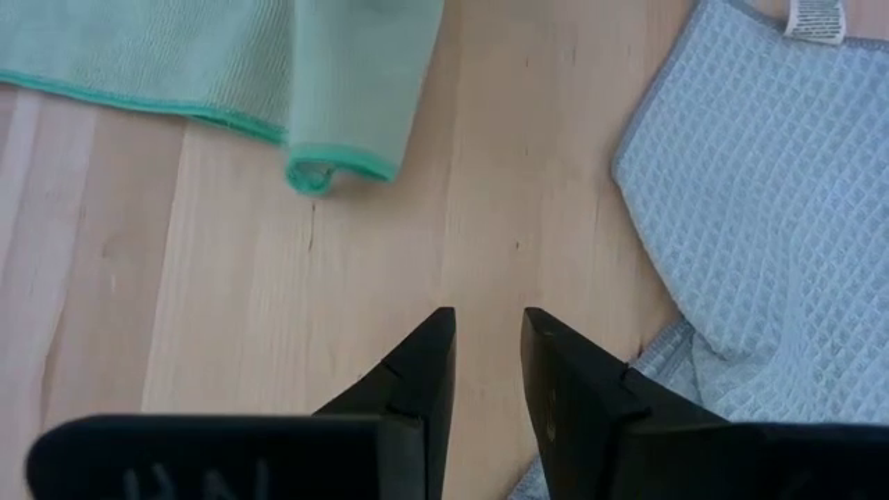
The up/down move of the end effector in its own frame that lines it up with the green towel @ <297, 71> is 64 millimetres up.
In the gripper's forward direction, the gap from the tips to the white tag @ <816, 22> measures 143 millimetres.
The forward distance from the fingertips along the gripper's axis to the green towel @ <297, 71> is 122 millimetres.
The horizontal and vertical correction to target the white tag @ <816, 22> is 166 millimetres to the right and 87 millimetres up.
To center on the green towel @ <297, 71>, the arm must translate left.
